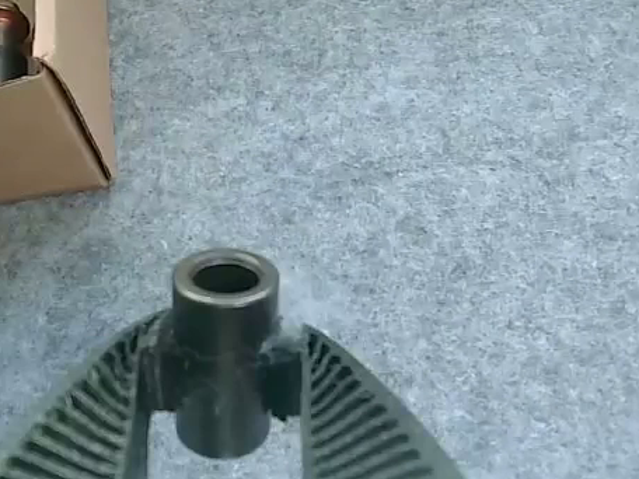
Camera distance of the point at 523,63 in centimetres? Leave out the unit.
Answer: 25.4
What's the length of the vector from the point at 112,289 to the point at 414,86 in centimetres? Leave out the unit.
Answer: 13.6
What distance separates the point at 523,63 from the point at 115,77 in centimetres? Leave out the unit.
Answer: 16.3
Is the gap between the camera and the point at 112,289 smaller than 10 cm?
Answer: nope
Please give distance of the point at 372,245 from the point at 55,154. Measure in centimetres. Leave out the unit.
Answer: 11.0
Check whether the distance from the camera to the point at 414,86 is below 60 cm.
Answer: yep
